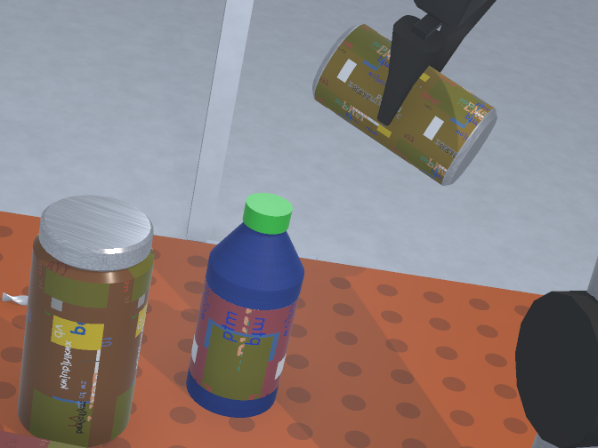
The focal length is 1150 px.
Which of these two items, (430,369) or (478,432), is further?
(430,369)

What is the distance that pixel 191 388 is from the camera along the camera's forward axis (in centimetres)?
77.4

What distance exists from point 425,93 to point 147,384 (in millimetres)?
277

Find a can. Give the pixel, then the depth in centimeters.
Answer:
(423, 119), 79.4 centimeters

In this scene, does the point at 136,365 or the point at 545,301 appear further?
the point at 136,365

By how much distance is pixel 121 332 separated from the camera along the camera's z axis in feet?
2.198

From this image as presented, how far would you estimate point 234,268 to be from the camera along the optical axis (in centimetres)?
72.0

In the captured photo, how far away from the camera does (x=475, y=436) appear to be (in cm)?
80.0

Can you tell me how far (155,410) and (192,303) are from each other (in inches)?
5.30

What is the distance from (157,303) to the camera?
866 millimetres

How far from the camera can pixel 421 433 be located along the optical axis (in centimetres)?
79.1

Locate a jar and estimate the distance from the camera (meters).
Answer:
(84, 319), 0.655 meters

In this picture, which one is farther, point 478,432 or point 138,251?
point 478,432

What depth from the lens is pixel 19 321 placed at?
31.98 inches

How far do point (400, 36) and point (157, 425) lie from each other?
29.5cm

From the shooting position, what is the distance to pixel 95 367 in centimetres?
67.4

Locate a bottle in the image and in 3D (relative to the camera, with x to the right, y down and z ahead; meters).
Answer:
(246, 313), at (-0.033, 0.057, 0.725)

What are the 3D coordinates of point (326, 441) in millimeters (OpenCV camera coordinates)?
(18, 145, 763)

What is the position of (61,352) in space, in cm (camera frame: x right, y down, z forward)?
(-13.8, 7.5, 66.7)

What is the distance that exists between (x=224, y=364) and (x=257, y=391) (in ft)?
0.106
